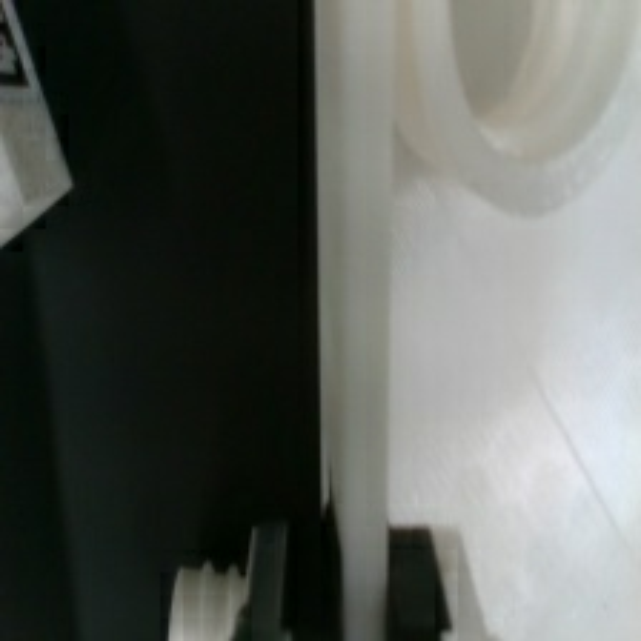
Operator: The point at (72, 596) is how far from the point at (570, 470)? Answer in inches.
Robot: 7 in
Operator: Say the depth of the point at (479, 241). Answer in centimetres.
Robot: 14 cm
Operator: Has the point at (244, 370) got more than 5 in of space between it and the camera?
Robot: Yes
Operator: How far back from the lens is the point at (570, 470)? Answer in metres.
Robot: 0.15 m
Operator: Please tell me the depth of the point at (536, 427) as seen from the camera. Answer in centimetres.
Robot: 15 cm
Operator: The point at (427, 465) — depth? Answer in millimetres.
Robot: 147 mm
